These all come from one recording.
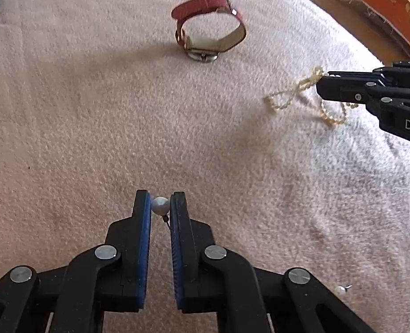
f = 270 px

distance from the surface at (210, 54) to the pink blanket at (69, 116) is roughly 5.2 inches
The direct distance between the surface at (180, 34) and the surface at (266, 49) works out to 3.7 inches.
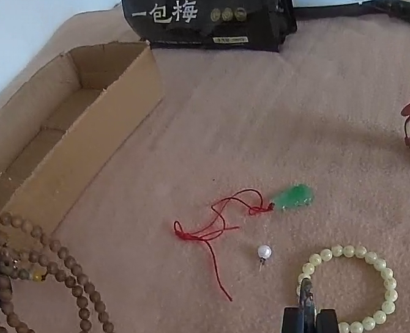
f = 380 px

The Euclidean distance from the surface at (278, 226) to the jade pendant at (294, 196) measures 1.0 inches.
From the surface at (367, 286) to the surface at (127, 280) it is 6.5 inches.
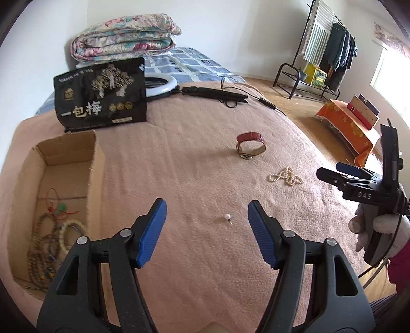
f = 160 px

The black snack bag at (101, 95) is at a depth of 10.6 inches.
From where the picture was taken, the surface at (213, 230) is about 8.2 inches away.
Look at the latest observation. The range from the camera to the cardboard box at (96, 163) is 7.4 inches.
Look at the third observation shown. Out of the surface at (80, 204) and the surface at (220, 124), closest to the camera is the surface at (80, 204).
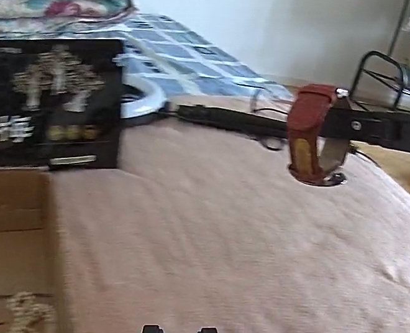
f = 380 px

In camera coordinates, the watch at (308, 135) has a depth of 7.5 inches.
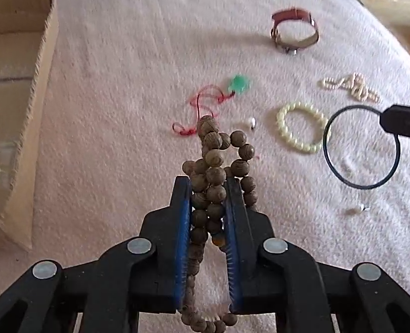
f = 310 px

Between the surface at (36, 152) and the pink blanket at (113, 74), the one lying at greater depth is the pink blanket at (113, 74).
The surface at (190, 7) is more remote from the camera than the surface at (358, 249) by 4.9 inches.
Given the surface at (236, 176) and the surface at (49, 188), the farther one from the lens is the surface at (49, 188).
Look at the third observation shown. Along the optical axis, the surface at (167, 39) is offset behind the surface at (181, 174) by 21.1 inches.
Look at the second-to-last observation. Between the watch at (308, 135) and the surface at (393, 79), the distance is 85.2 inches.
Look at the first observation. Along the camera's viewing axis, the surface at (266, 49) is 9.9 inches out.
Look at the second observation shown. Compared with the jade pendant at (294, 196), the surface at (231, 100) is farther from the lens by 4.4 inches.
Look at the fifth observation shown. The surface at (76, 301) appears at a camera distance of 2.8 inches.
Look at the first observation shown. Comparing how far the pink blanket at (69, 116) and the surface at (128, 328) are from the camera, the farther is the pink blanket at (69, 116).
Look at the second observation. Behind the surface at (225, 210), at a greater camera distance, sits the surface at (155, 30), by 9.0 inches.
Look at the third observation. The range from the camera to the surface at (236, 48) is 56.5 inches.
